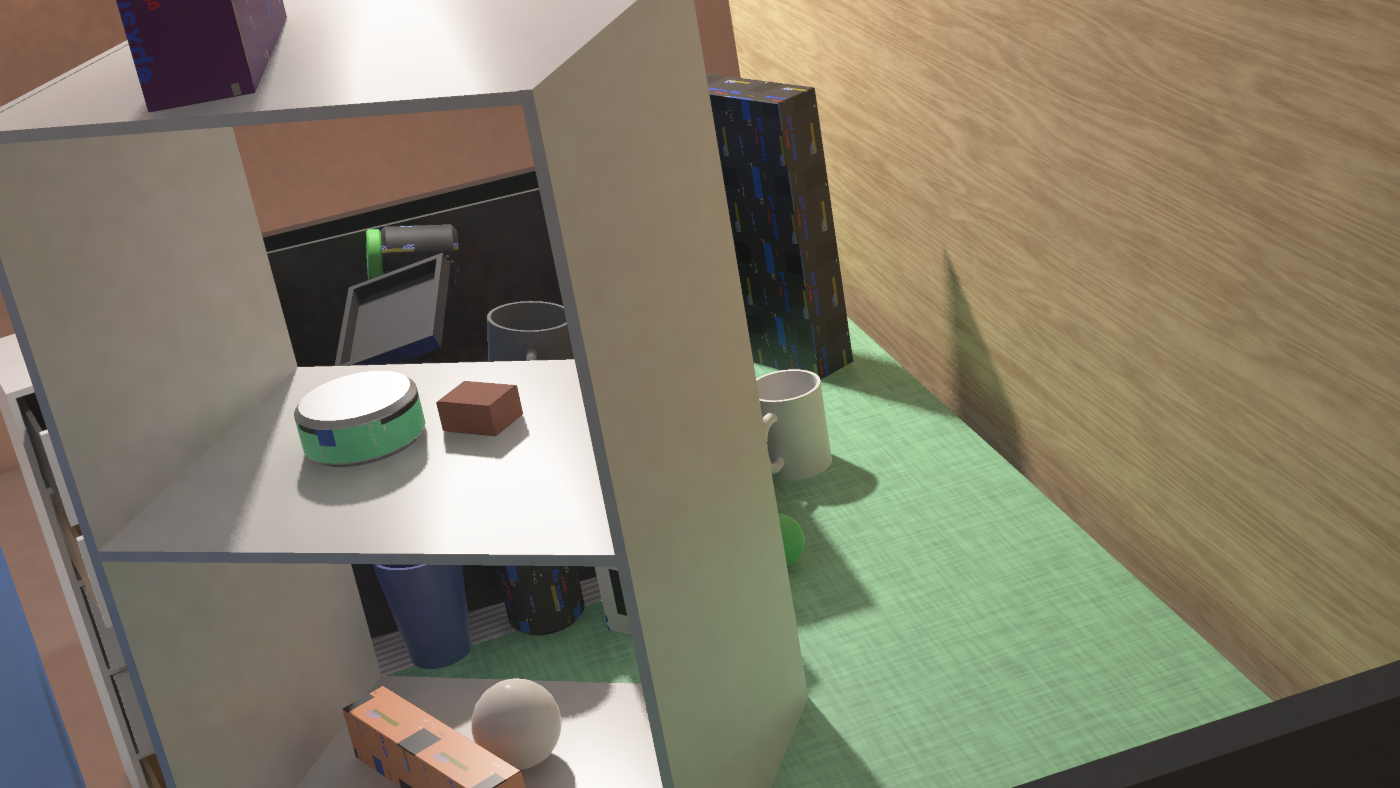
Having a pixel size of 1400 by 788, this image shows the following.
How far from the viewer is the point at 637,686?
1520mm

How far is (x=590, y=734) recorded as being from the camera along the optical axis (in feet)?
4.82

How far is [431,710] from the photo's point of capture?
153.7cm

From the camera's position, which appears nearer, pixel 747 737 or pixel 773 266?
pixel 747 737

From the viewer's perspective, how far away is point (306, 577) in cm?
148.9

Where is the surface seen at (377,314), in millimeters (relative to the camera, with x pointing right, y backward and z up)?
(-338, -2031, 83)

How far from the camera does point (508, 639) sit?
1632 millimetres

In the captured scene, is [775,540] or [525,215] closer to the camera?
[775,540]

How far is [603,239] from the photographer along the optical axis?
3.615ft

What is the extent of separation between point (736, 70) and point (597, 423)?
412.1 centimetres

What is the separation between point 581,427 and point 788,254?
2.300 feet

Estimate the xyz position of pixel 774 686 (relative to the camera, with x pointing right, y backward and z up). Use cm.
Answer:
(5.4, -139.9, -21.1)

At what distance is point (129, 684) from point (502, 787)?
5.803ft

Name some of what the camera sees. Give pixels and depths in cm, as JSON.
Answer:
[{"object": "block", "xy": [479, 408], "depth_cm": 130.2}, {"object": "cup", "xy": [428, 611], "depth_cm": 157.8}]

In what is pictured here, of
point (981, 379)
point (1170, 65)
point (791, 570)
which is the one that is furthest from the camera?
point (981, 379)

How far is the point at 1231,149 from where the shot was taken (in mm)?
1297

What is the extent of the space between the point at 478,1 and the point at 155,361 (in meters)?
0.33

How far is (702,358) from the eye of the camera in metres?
1.26
